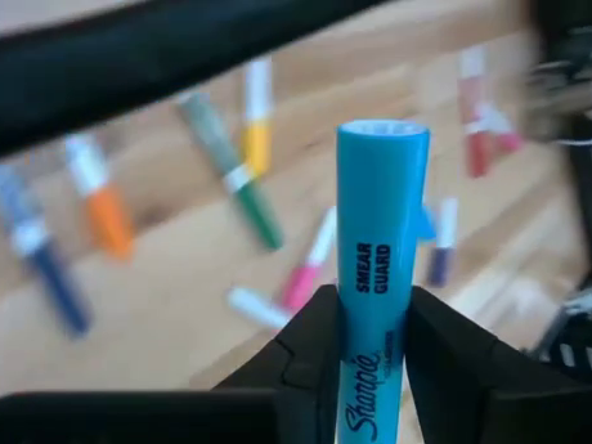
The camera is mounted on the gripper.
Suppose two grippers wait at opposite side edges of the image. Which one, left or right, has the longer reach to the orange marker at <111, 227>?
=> Right
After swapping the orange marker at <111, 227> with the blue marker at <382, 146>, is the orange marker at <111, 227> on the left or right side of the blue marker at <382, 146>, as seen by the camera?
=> Right
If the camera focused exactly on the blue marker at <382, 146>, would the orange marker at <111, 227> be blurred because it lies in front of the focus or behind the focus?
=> Behind the focus
